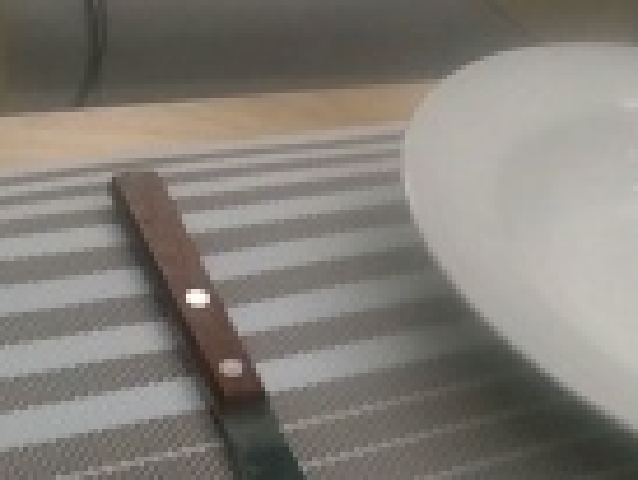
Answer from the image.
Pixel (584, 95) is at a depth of 35.3 centimetres.
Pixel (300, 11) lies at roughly 196.7 centimetres from the camera.
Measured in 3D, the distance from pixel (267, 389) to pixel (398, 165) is 13.1 centimetres.
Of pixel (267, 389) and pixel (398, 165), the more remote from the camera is pixel (398, 165).
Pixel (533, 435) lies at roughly 25.7 centimetres from the camera.
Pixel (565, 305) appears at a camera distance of 29.0 centimetres.
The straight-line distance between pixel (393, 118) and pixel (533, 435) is 18.7 centimetres.
